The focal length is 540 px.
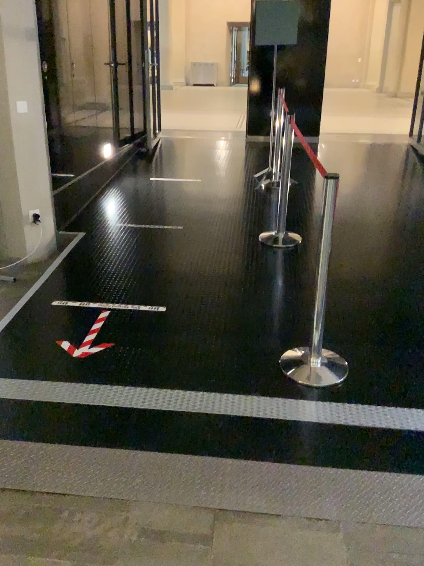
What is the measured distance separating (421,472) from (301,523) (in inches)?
22.5

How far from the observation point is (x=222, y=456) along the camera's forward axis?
2.25 metres

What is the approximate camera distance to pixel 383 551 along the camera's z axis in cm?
187

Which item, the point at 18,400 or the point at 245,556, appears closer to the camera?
the point at 245,556

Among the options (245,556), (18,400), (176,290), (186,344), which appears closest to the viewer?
(245,556)

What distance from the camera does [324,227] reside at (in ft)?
8.20

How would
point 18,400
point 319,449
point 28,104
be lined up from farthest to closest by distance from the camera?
point 28,104 > point 18,400 > point 319,449

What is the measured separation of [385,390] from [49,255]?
9.67 feet

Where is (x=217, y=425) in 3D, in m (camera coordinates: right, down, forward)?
(0.02, 0.64, 2.43)

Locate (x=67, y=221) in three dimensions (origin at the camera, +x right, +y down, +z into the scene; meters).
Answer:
(-1.33, -0.56, 4.96)

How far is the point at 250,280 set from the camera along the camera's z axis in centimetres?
377

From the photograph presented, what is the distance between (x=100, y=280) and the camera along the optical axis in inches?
152

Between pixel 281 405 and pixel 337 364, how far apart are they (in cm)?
48

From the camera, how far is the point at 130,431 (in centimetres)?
238

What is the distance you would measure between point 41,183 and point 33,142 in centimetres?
33

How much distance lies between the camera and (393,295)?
353 centimetres

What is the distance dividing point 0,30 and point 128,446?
300 centimetres

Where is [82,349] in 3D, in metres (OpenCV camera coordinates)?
(-0.71, 0.36, 2.96)

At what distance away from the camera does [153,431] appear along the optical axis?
2391mm

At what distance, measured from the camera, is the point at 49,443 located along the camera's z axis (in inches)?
90.6

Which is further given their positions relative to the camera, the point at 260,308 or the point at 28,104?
the point at 28,104

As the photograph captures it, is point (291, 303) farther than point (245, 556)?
Yes

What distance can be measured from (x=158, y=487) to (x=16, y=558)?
1.80 ft
